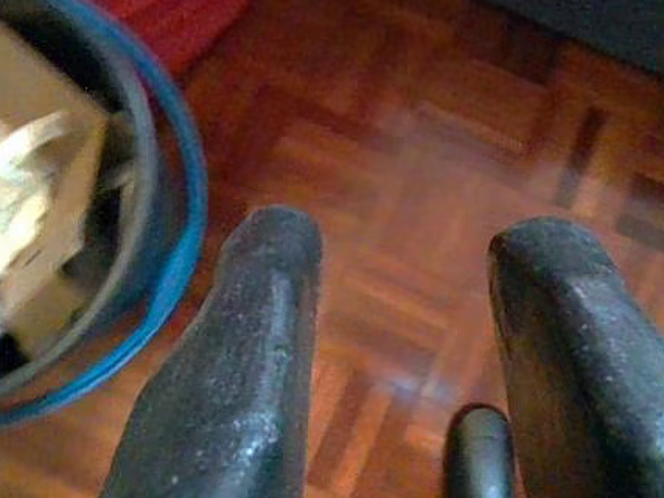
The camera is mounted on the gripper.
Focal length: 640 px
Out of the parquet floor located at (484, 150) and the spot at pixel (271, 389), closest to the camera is the spot at pixel (271, 389).
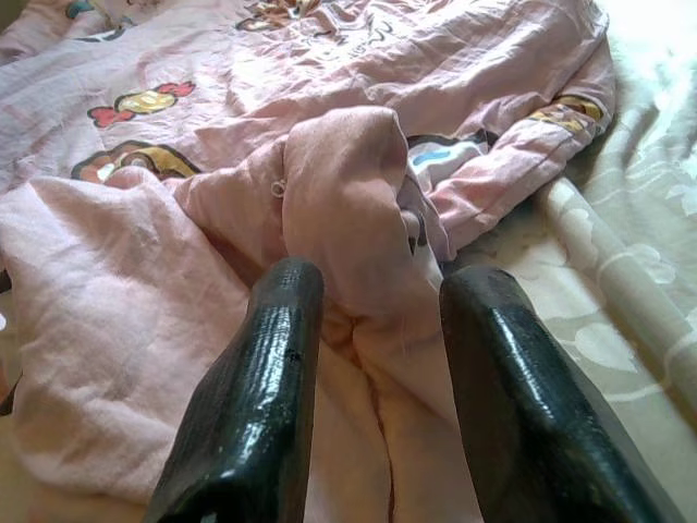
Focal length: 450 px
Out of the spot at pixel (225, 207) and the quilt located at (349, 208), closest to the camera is the quilt located at (349, 208).
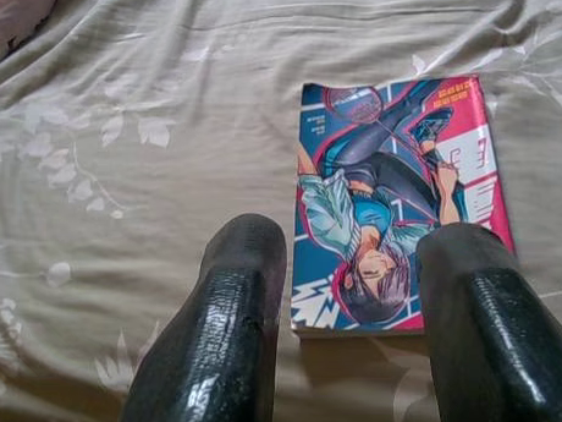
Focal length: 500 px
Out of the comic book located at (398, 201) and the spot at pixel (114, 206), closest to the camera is the comic book located at (398, 201).
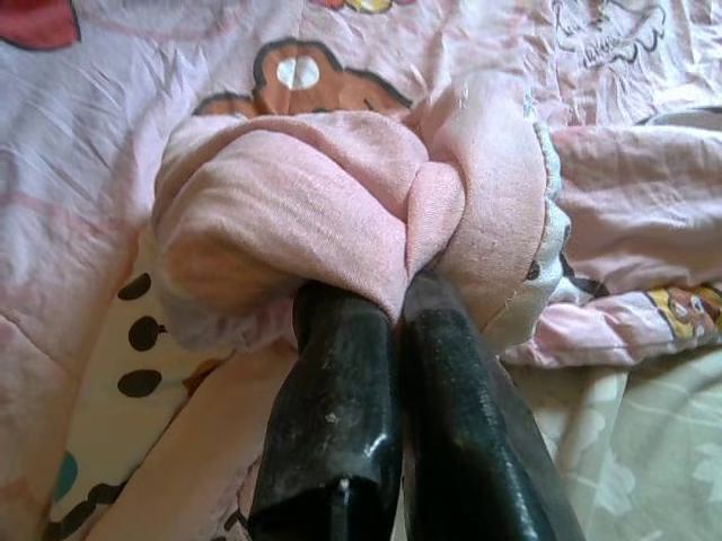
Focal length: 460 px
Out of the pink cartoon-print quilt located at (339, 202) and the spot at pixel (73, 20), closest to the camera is the pink cartoon-print quilt located at (339, 202).
